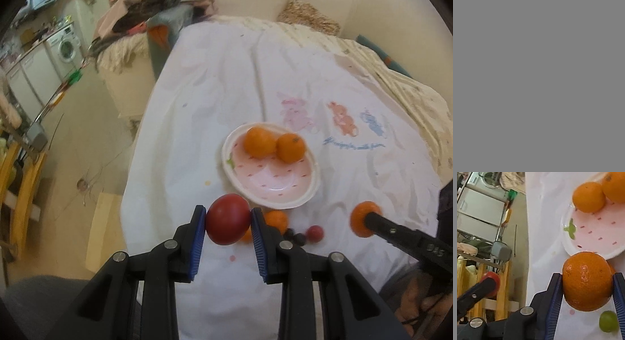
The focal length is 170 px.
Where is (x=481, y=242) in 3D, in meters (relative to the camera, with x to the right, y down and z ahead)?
(-0.855, -0.162, 2.357)

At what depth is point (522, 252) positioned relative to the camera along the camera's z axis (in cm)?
175.3

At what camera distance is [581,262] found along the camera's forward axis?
112mm

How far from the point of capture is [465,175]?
8.556 ft

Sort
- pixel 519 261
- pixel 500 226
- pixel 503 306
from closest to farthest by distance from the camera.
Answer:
pixel 503 306 < pixel 519 261 < pixel 500 226

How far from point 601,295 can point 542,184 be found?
42.2 cm

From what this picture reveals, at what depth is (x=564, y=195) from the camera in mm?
401

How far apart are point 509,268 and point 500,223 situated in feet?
4.199

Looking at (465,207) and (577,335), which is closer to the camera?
(577,335)

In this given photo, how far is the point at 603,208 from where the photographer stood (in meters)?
0.308

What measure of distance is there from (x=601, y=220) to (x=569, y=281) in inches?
9.03

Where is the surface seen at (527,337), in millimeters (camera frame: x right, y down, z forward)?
(-8, 36, 72)

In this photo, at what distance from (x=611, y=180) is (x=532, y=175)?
1.085ft

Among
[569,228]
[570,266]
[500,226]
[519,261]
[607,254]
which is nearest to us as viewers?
[570,266]

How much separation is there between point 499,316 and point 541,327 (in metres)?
1.541

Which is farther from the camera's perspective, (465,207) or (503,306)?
(465,207)

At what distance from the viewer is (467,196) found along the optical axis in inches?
95.53

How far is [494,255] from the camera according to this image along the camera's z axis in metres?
2.068

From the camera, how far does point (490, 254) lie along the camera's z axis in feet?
7.836

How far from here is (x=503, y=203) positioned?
279.8cm

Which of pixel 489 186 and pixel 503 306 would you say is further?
pixel 489 186

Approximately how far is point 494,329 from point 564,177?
424 mm

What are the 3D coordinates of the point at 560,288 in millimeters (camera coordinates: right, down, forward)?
(12, 21, 112)
